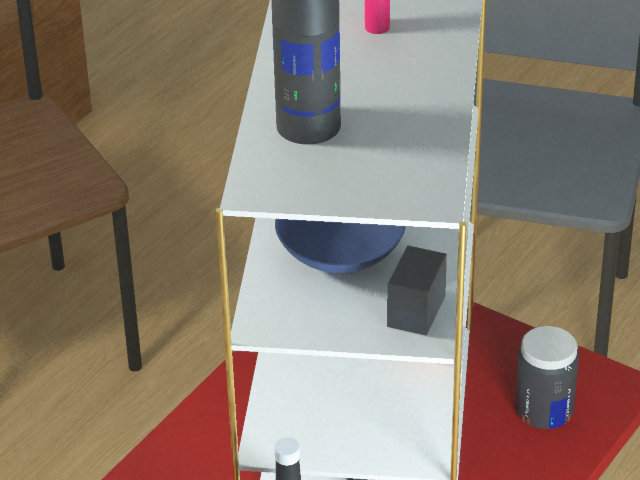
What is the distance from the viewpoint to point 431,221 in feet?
7.100

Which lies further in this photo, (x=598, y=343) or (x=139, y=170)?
(x=139, y=170)

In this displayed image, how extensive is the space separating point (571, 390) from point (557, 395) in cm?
2.5

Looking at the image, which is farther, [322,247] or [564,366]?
[564,366]

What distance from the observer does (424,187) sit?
2.211 metres

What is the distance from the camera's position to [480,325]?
9.692 ft

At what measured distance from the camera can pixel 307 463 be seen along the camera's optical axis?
2447mm

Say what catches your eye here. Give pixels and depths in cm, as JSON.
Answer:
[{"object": "jar", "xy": [546, 377], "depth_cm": 271.2}]

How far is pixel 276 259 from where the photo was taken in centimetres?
243.6

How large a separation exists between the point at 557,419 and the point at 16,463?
4.790 ft

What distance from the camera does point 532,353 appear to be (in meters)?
2.713

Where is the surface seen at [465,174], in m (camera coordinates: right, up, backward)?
(0.165, 0.074, -2.228)

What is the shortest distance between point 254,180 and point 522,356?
0.660m

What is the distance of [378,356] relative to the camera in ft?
7.548

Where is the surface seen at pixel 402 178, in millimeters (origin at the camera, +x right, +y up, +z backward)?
(94, 70, -2225)

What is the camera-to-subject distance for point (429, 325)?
2.324 m

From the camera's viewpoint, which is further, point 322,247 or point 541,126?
point 541,126

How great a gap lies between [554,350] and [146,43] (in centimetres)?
250.7
